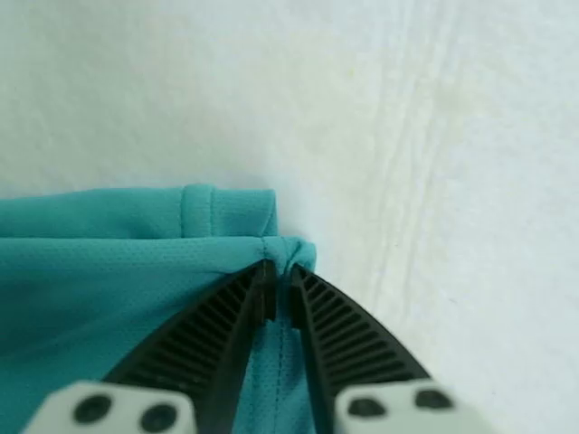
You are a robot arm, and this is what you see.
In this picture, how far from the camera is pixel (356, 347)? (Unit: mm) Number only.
93
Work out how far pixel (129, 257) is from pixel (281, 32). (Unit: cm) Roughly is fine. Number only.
8
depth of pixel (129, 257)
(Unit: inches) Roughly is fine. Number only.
5
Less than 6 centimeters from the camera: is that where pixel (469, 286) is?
No.
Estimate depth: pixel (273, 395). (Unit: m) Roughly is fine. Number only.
0.13
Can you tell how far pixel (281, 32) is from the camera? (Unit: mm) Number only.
118
